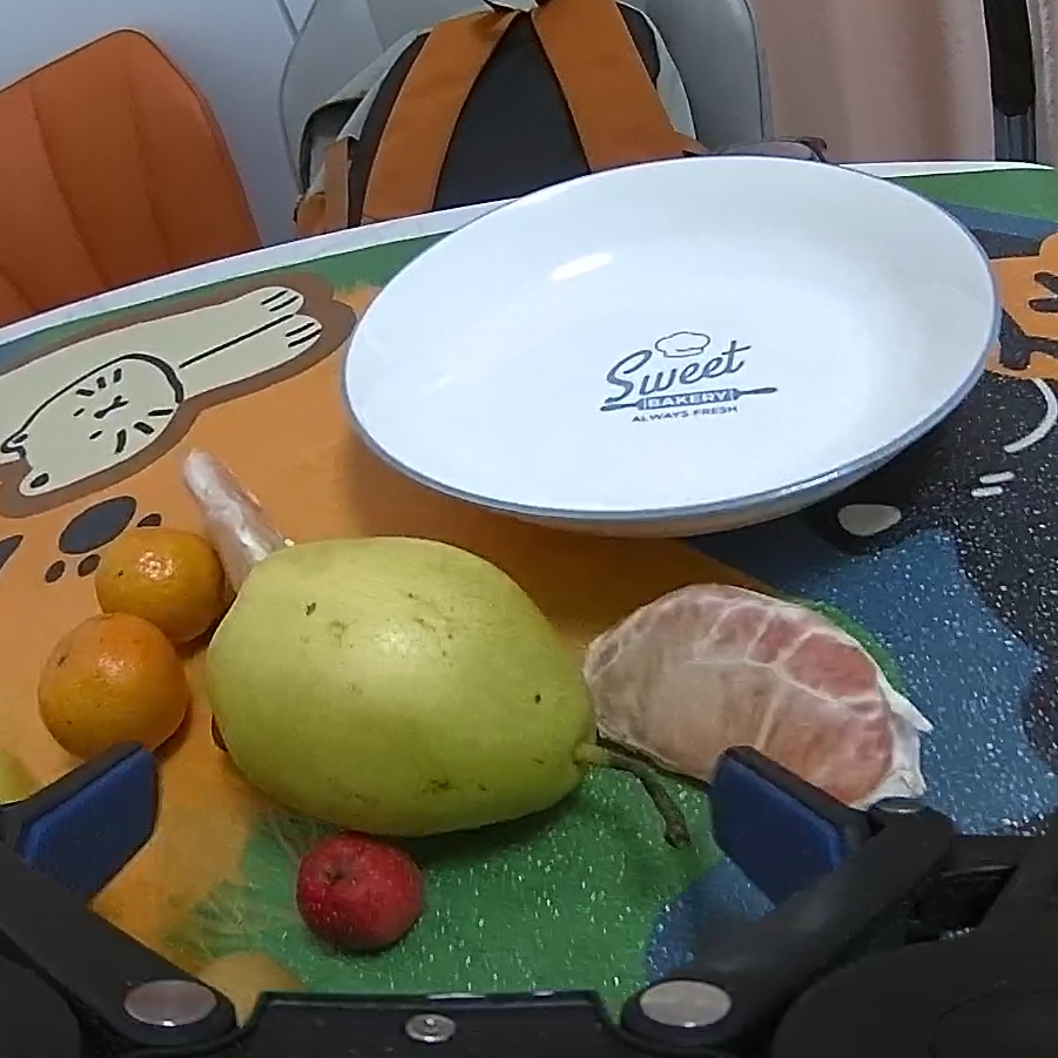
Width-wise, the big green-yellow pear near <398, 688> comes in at seventy-seven millimetres.
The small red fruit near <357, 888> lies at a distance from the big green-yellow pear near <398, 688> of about forty-five millimetres.
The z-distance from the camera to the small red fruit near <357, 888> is one hundred sixty-eight millimetres.
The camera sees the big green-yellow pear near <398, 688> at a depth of one hundred fifty-nine millimetres.
